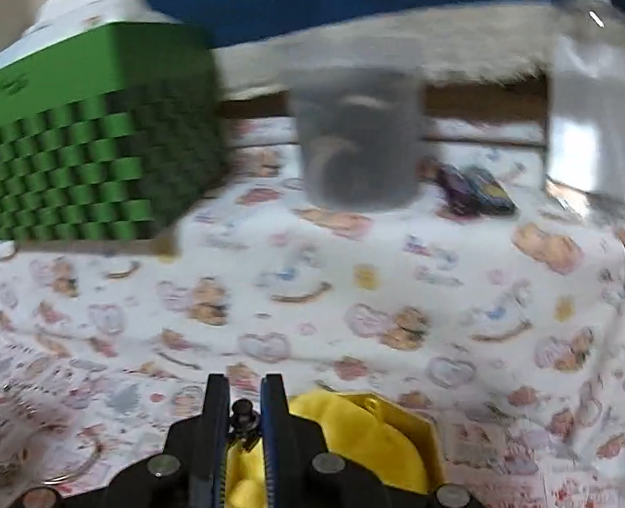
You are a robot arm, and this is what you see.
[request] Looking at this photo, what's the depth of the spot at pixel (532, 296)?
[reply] 21.7 cm.
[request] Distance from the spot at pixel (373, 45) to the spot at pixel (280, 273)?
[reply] 14.6 cm.
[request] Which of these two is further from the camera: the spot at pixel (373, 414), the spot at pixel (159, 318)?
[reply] The spot at pixel (159, 318).
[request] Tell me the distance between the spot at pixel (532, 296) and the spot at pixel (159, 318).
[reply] 25.4 cm.
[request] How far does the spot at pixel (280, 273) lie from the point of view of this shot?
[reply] 25.0 cm.
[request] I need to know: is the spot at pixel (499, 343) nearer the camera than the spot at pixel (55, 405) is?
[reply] Yes.
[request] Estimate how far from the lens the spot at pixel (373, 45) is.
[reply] 19.7 cm.
